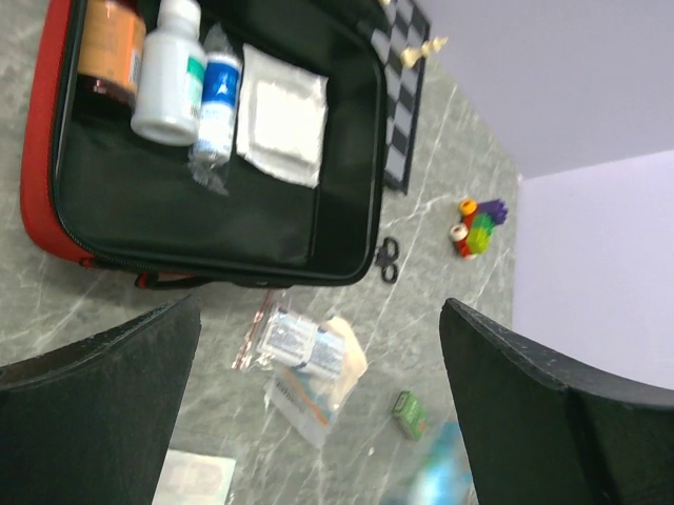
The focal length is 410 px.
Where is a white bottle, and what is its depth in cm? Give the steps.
Pixel: (164, 118)
Edges: (141, 68), (204, 75)
Size in the image = √((204 - 141)² + (75 - 68)²) = 63 px
Real size ≈ 4.2 cm
Depth = focal length · real size / size in the image = 410 · 4.2 / 63 = 27.3 cm
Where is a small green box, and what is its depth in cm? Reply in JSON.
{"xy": [408, 410], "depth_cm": 52.7}
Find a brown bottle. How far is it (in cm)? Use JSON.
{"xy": [111, 53], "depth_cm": 25.4}
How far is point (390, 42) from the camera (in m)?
0.566
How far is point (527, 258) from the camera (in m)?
0.923
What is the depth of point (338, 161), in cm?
41.7
